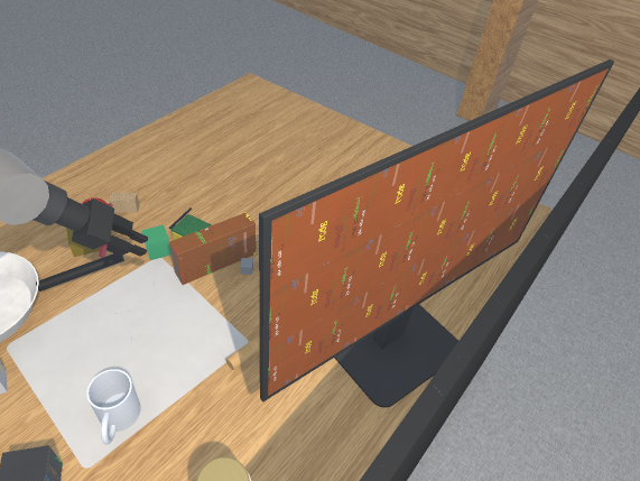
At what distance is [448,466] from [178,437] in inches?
39.28

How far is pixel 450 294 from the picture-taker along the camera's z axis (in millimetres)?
1057

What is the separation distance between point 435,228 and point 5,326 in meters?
0.807

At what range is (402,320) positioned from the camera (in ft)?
2.970

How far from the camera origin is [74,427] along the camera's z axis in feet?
2.563

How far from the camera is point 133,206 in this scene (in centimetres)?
113.4

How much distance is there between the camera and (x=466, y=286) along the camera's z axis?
1076mm

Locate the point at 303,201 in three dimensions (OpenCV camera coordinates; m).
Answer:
(-0.017, -0.038, 0.479)

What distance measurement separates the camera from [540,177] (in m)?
0.855

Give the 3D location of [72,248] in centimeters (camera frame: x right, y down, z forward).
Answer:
(-53.3, 1.6, 101.6)

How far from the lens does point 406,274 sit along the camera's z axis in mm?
754

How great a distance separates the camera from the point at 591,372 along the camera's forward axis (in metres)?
1.777
